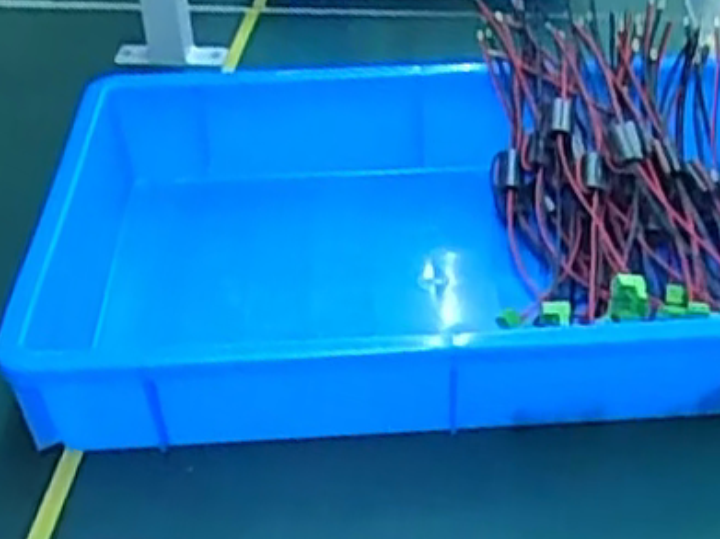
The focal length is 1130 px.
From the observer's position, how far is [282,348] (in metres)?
0.531

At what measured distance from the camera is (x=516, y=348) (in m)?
0.527

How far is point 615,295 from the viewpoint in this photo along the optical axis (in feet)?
1.956

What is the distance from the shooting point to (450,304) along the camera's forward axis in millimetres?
653

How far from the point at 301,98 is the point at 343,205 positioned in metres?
0.075

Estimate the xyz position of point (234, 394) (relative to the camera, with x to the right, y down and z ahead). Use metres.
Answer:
(-0.060, 0.061, 0.549)

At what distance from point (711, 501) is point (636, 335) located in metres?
0.095

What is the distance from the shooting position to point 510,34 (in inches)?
28.25

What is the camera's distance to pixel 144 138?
0.727 m

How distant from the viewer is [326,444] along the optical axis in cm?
57.7

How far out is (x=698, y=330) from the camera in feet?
1.726

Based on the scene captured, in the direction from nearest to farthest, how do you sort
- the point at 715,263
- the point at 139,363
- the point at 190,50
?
the point at 139,363 → the point at 715,263 → the point at 190,50

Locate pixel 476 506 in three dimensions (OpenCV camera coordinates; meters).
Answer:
(0.056, 0.115, 0.539)

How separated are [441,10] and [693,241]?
40.5cm

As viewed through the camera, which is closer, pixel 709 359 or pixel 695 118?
pixel 709 359

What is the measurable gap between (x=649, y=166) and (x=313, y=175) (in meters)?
0.227

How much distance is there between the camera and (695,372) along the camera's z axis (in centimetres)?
54.8

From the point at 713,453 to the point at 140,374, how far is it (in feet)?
0.949

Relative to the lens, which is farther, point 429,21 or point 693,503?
point 429,21

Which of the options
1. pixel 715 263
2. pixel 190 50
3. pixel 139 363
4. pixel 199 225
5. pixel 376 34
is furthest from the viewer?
pixel 376 34

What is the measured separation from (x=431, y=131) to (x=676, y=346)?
27.0cm

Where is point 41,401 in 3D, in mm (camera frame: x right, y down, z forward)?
(-152, 64, 552)

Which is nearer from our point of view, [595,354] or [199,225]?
[595,354]
